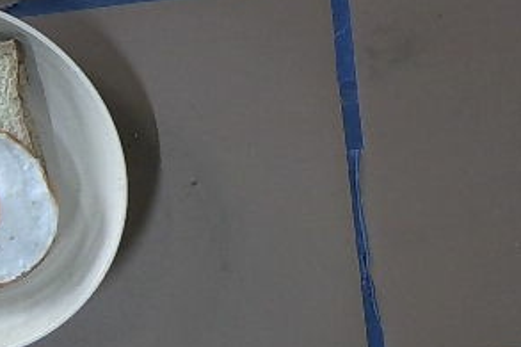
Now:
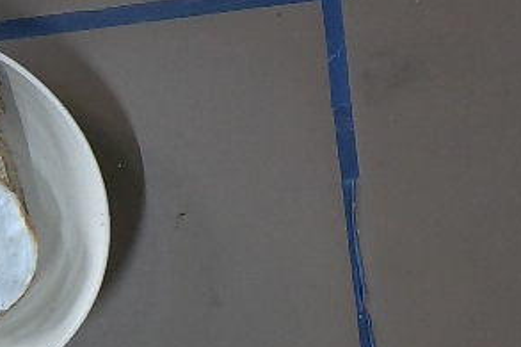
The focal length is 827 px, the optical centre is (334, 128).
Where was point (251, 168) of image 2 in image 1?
[261, 138]
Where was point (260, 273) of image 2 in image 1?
[268, 239]
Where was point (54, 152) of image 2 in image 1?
[75, 121]
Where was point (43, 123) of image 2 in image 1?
[65, 94]
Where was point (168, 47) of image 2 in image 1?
[183, 22]
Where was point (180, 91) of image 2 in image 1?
[194, 65]
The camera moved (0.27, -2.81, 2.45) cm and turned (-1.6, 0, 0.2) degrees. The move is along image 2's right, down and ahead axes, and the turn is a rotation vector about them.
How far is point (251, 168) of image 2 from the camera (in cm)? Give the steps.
Same point in image 1: (261, 138)
Lens distortion: small
Corrected for the turn = (261, 138) rotated by (1.6, 0, -0.2) degrees = (261, 115)
Disparity in y = 115 − 168 = -53 px
Pixels from centre = 115 − 128 = -13 px
Depth = (focal length × move down − pixels from centre × move ahead) / disparity = (827 × (-2.81) − (-13) × 2.45) / (-53) = (-2323.87 − (-31.85)) / (-53) = -2292.02 / (-53) = 43.2 cm
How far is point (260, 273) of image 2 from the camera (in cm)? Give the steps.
Same point in image 1: (268, 239)
Lens distortion: small
Corrected for the turn = (268, 239) rotated by (1.6, 0, -0.2) degrees = (269, 216)
Disparity in y = 216 − 273 = -57 px
Pixels from centre = 216 − 128 = 88 px
Depth = (focal length × move down − pixels from centre × move ahead) / disparity = (827 × (-2.81) − 88 × 2.45) / (-57) = (-2323.87 − 215.6) / (-57) = -2539.47 / (-57) = 44.6 cm
